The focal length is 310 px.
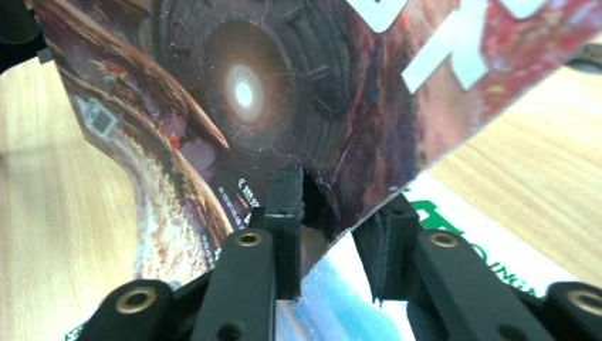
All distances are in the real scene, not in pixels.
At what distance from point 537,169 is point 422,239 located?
7.98 inches

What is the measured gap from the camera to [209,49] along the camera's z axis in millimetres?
113

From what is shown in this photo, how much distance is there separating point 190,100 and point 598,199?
0.834 feet

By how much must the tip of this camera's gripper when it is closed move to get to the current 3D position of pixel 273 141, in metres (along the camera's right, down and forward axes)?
(-0.019, -0.019, 0.001)

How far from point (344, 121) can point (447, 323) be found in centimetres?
5.0

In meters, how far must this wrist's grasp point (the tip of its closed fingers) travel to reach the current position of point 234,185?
0.057

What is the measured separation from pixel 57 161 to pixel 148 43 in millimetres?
261

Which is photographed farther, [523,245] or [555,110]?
[555,110]

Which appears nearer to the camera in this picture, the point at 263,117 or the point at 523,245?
the point at 263,117

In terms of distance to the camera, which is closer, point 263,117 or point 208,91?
point 263,117

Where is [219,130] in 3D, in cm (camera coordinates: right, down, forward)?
(-3.8, -1.9, 14.4)

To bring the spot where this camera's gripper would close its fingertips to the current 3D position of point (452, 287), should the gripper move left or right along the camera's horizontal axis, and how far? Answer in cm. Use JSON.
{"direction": "right", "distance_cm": 1.9}

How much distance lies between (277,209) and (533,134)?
0.247 metres

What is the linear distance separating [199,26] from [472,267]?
0.109 m

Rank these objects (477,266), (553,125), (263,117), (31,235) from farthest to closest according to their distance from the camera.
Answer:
1. (31,235)
2. (553,125)
3. (263,117)
4. (477,266)

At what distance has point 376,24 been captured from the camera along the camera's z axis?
0.266 ft

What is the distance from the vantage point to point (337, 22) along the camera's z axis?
0.075 meters

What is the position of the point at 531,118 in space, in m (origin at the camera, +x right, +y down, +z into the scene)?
(0.186, -0.042, 0.245)

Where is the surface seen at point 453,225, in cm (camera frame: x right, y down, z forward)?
(9.1, 3.2, 18.2)

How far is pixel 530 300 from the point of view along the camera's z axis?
0.204 feet

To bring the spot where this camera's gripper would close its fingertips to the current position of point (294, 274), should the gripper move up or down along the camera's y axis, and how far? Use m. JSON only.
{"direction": "down", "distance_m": 0.017}

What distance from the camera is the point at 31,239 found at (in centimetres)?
26.0

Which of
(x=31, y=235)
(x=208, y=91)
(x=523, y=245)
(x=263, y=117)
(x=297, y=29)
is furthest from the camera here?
(x=31, y=235)

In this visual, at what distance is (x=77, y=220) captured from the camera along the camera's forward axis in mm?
263

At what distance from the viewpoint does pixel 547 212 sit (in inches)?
7.77

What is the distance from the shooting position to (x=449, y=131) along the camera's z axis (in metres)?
0.071

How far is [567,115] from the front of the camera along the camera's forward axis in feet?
0.788
